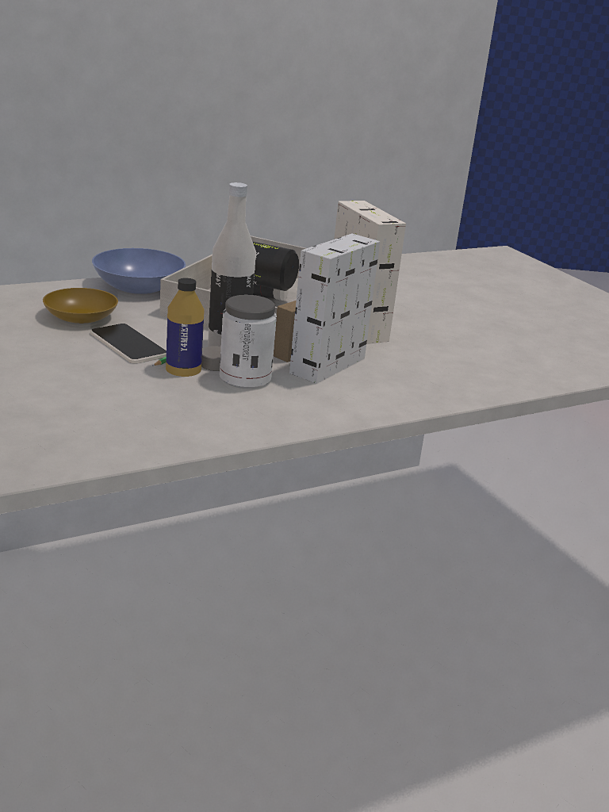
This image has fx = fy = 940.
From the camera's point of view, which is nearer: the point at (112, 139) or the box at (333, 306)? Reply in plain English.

Weighing the point at (112, 139) against the box at (333, 306) for camera distance, the nearer is the box at (333, 306).

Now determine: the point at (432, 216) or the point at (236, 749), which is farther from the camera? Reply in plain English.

Depth comparison of the point at (432, 216) and the point at (236, 749): the farther is the point at (432, 216).

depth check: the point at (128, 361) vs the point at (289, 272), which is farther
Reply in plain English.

Comparing the point at (128, 361) with the point at (289, 272), the object at greater depth is the point at (289, 272).

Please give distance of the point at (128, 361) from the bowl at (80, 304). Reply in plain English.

Between the point at (128, 361) and the bowl at (80, 304), the distance is 26 cm.

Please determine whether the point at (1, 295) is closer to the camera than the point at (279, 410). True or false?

false

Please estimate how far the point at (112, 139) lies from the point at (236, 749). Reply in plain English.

The straight-line distance between the point at (112, 139) and the point at (236, 749) is 135 cm.

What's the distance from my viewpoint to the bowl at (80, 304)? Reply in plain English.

From the look of it, the bowl at (80, 304) is 184 cm from the camera.

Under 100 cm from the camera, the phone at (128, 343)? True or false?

false

